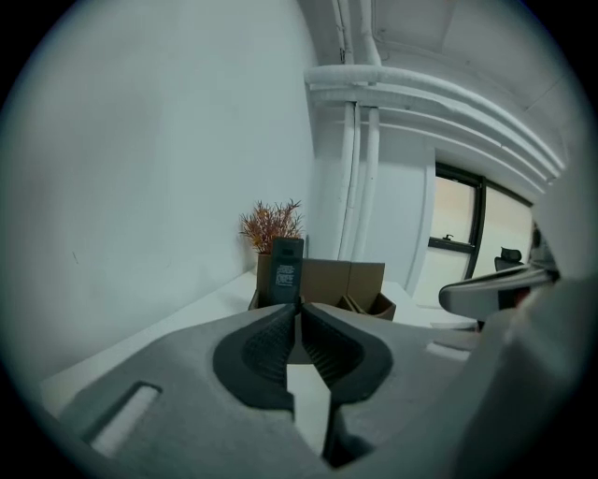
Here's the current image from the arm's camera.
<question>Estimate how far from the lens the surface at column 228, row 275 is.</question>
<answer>0.435 m.</answer>
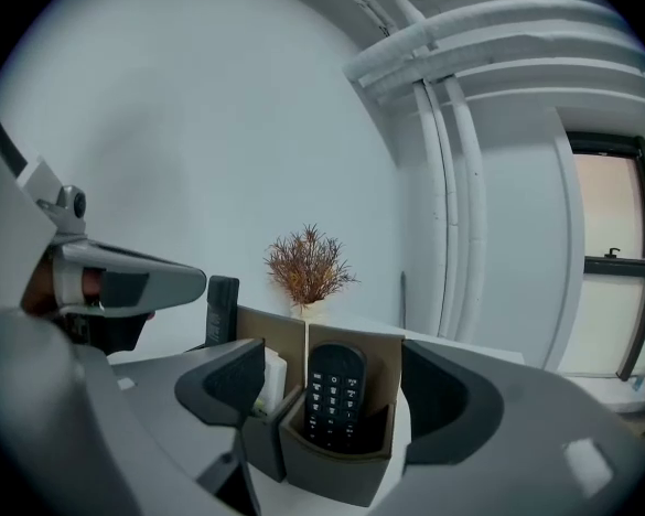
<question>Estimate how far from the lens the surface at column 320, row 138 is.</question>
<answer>0.588 m.</answer>
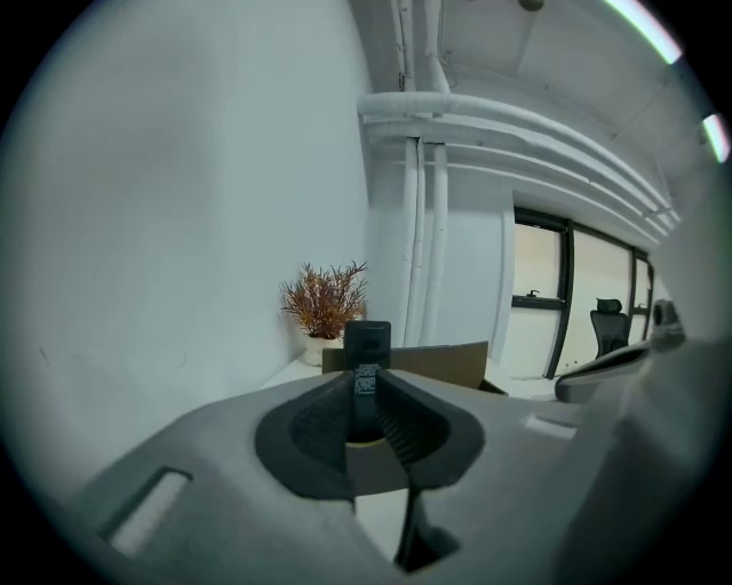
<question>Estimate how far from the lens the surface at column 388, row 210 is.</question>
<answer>1.215 m.</answer>
